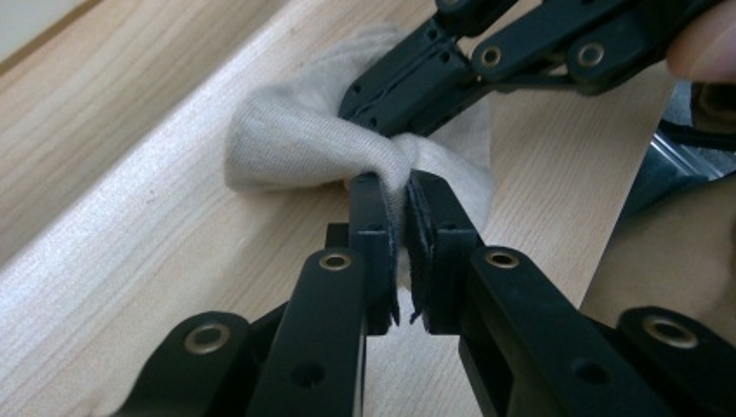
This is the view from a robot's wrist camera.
**Question:** Going by depth from the camera, is point (127, 306) the nearer one relative to the pale cloth located at (295, 138)? Return a boolean.
**Answer:** false

**Question:** How far is point (96, 261) from me, looking through this camera?
**Answer:** I'd say 0.114 m.

**Question:** Need depth of point (21, 280) from the camera.
**Answer:** Close to 0.108 m.

